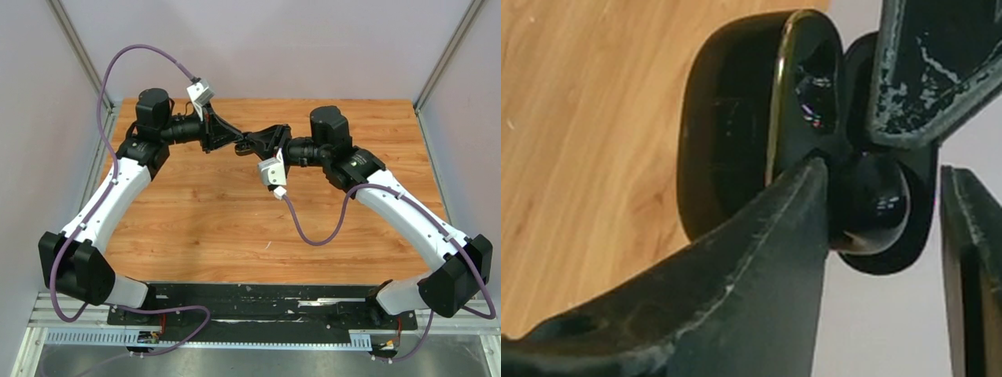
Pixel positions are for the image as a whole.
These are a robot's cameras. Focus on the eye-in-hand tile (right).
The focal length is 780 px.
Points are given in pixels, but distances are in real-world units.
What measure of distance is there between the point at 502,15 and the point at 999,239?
0.43 meters

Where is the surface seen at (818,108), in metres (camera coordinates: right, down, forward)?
(0.014, -0.016, 0.158)

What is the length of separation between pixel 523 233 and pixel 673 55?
0.570ft

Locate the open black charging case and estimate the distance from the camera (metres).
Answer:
(739, 118), 0.153 metres

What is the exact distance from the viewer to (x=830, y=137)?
0.16m

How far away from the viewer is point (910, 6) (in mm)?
157

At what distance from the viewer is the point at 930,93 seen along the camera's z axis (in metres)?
0.16

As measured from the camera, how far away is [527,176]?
19.94 inches

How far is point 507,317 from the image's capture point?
0.51 metres

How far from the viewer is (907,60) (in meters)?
0.16

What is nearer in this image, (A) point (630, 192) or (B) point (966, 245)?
(B) point (966, 245)

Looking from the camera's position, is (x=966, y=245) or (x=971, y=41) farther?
(x=971, y=41)

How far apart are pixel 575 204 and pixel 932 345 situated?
0.29 metres

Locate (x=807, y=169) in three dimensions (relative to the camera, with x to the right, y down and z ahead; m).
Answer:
(0.010, -0.003, 0.142)

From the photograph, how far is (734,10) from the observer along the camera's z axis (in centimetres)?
65.9

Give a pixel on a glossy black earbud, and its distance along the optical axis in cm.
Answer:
[879,204], 15.7 cm

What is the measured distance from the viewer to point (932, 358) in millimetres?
613

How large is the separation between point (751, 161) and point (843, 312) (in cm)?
53.2

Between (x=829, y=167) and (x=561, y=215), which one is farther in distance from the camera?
(x=561, y=215)
